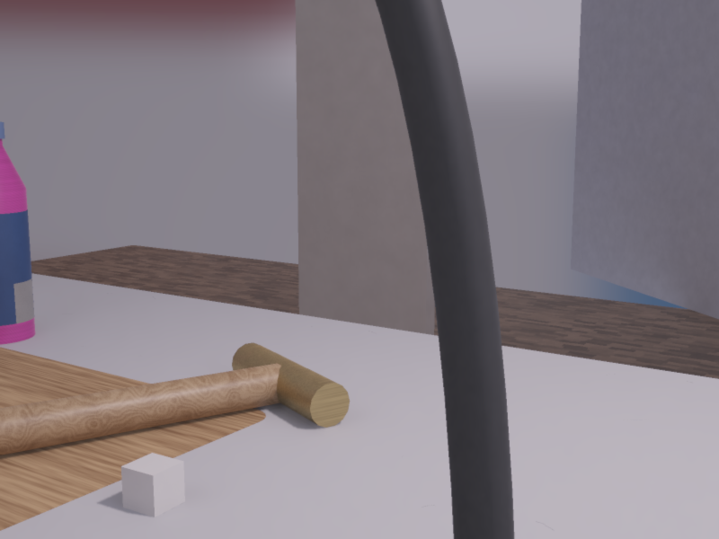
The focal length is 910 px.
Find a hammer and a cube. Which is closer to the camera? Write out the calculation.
Hammer: pixel (177, 402), depth ~ 52.6 cm
Cube: pixel (153, 484), depth ~ 41.2 cm
Depths: 41.2 < 52.6
Closer: cube
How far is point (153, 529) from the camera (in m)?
0.403
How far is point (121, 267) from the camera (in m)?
5.898
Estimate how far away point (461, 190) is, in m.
0.189
